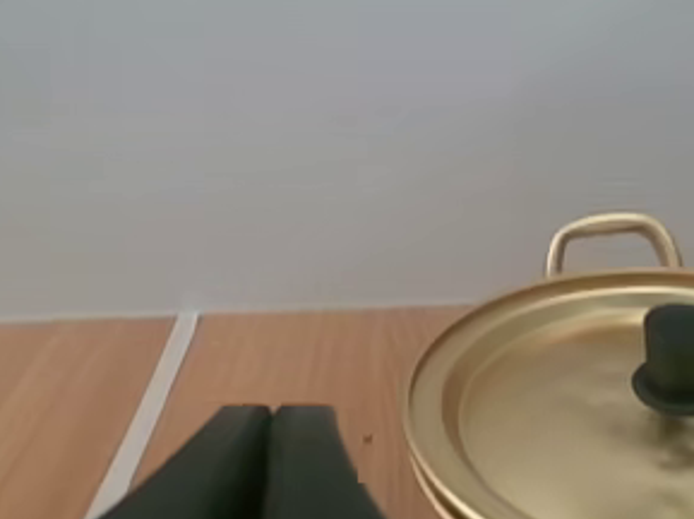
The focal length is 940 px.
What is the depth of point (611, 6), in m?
0.44
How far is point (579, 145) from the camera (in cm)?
46.8
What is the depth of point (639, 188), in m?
0.48
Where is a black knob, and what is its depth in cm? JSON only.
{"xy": [680, 383], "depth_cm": 27.7}
